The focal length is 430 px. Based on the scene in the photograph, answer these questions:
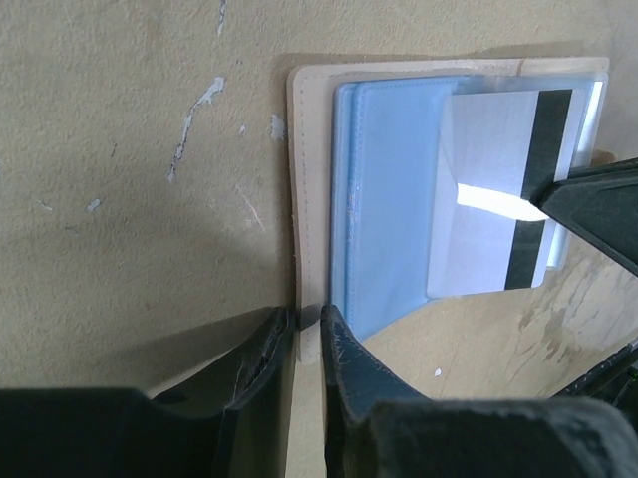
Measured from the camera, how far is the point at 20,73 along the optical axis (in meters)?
0.089

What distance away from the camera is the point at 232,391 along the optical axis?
0.075 meters

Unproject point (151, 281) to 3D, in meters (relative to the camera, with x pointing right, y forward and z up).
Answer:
(-0.047, 0.121, -0.012)

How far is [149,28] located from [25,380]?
9.4 cm

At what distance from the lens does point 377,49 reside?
13.5cm

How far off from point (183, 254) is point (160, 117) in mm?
38

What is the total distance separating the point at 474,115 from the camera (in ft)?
0.523

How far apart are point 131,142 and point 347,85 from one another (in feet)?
0.211

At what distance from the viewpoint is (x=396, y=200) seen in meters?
0.157

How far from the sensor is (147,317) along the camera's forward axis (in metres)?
0.124

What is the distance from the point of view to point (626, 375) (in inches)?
15.80

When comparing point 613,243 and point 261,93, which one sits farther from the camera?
point 613,243

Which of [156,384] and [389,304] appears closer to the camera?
[156,384]

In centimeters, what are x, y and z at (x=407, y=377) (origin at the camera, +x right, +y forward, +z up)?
(4.4, 21.3, -7.0)

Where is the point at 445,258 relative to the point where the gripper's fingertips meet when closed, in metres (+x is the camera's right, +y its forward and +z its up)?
(0.058, 0.033, 0.018)

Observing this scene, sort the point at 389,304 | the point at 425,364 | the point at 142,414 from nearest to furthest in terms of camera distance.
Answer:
1. the point at 142,414
2. the point at 389,304
3. the point at 425,364

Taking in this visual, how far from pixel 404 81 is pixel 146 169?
0.086 m

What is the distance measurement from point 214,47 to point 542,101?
0.413 ft

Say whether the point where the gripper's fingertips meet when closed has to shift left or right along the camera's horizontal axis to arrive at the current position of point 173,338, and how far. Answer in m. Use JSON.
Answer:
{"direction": "left", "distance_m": 0.040}

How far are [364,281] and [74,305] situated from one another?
9.5 cm

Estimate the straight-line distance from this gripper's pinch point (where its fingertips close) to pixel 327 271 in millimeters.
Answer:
17

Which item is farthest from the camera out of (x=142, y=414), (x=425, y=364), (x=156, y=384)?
(x=425, y=364)

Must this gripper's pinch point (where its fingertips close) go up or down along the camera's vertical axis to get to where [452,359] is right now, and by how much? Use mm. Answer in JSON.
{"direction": "down", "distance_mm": 40}

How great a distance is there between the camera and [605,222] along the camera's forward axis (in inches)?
6.60

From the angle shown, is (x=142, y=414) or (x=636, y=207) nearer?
(x=142, y=414)

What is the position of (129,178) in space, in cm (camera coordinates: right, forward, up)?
(-4.8, 10.8, 1.5)

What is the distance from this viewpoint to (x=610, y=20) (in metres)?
0.202
